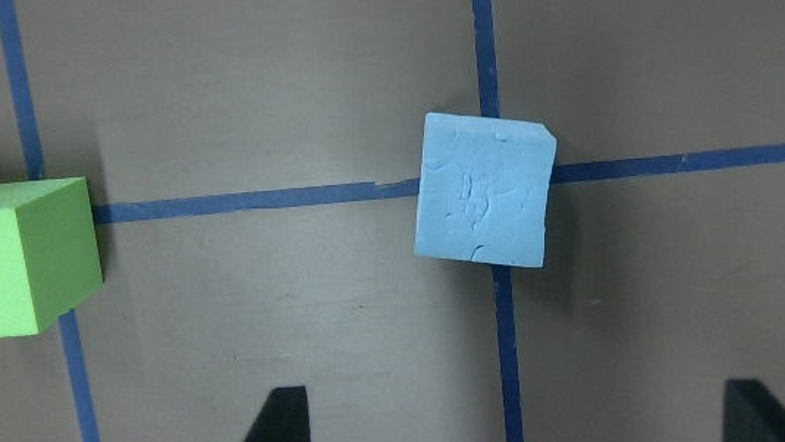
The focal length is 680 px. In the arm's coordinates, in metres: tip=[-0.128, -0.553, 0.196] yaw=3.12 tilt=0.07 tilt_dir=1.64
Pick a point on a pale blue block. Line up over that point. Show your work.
Pale blue block: at (486, 166)
Going straight down, the gripper lands at: (483, 219)
Offset right in the image ≈ 0.001 m
Offset up in the image ≈ 0.025 m
Image right, in the arm's axes = (cos(yaw), sin(yaw)) = (cos(3.12), sin(3.12)) = (-1.000, 0.022)
Image up, in the arm's axes = (-sin(yaw), cos(yaw)) = (-0.022, -1.000)
Move = offset right * image right + offset up * image up = 0.001 * (-1.000, 0.022) + 0.025 * (-0.022, -1.000) = (-0.002, -0.025) m
Target = tip + move = (-0.128, -0.553) + (-0.002, -0.025) = (-0.130, -0.578) m
Length of the move = sqrt((-0.002)^2 + (-0.025)^2) = 0.025 m
Lined up already (within 0.02 m)? 0.025 >= 0.02, so no
